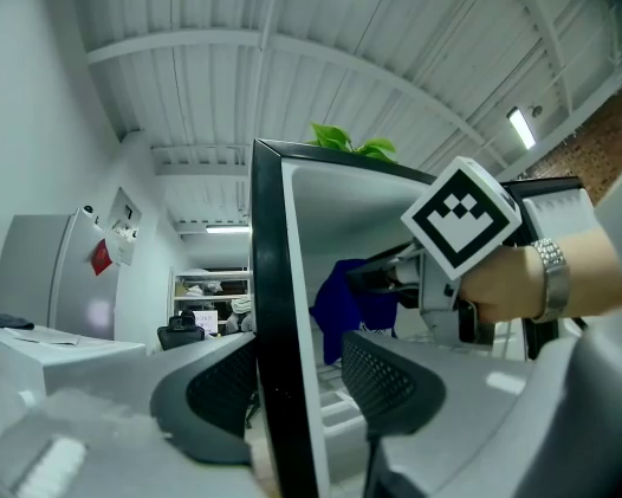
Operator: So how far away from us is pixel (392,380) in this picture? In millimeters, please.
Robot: Depth: 72mm.
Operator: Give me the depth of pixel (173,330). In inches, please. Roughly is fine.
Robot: It's 61in away.
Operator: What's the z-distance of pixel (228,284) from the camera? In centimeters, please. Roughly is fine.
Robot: About 361cm from the camera.
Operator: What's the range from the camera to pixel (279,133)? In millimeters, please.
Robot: It's 1813mm away.
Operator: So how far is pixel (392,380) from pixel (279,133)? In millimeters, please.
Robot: It's about 2270mm.
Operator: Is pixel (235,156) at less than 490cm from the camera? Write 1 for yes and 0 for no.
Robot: 1
